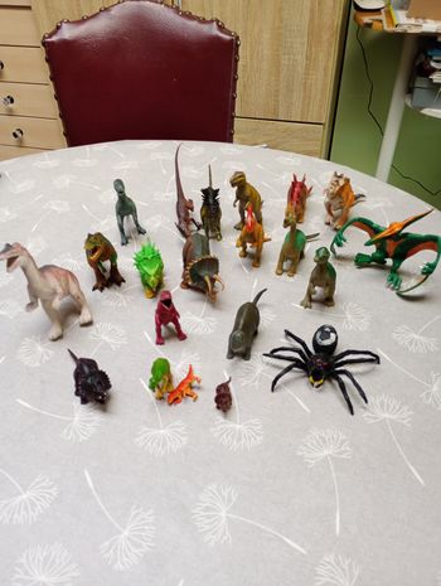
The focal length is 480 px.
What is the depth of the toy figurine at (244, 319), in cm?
67.3
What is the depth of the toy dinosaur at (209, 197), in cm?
80.7
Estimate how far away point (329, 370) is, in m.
0.52
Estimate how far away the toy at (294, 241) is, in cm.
79.4
